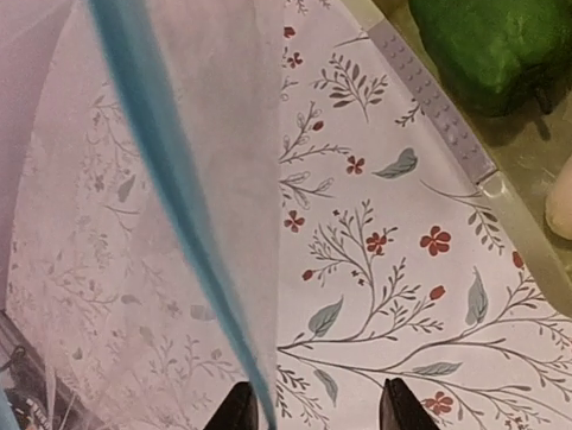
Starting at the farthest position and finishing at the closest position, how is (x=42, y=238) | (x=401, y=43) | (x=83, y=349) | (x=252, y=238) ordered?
(x=42, y=238)
(x=83, y=349)
(x=252, y=238)
(x=401, y=43)

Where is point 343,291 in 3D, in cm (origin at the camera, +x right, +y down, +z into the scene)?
(3.5, 4.7, 24.4)

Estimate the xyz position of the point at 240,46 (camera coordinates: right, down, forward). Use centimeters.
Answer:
(-3.7, -13.0, 29.6)

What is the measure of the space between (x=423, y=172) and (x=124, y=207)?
27.1 centimetres

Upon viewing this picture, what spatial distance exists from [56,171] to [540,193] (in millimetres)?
499

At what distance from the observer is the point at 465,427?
19.7cm

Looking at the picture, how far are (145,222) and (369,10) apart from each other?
0.265 meters

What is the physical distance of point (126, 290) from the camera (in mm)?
353

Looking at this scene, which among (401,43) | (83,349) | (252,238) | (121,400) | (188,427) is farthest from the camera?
(83,349)

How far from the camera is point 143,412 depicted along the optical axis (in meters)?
0.335

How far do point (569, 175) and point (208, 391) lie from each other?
28.3 cm

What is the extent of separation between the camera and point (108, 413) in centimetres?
36.5

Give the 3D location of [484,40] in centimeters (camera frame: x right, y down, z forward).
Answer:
(8.3, -7.2, 14.5)

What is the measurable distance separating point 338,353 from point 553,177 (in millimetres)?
163

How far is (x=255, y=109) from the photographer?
28.9 centimetres

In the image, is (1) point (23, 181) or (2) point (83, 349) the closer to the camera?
(2) point (83, 349)

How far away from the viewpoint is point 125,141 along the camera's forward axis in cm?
37.2

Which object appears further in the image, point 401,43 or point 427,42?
point 427,42

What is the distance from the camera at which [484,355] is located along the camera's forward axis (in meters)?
0.197

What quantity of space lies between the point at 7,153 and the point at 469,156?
0.617 metres

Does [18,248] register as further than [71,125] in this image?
Yes

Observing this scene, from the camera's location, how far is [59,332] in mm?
421

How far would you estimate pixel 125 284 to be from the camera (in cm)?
35.5
